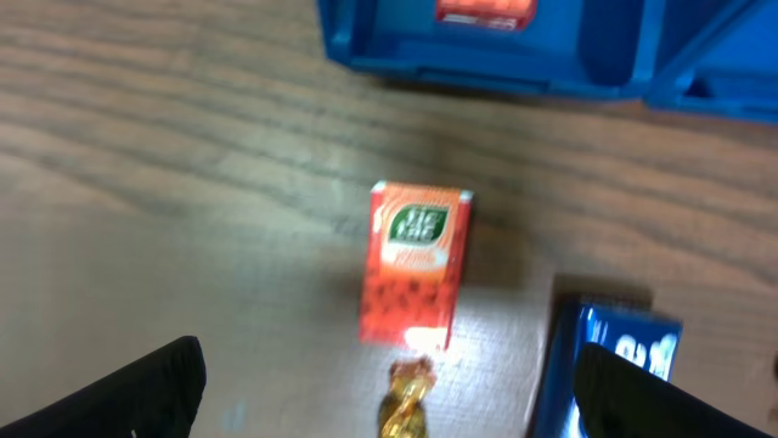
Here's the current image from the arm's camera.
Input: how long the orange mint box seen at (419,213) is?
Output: 64 millimeters
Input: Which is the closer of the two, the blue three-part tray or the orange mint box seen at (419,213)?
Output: The blue three-part tray
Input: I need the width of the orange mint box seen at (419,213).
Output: 37 millimeters
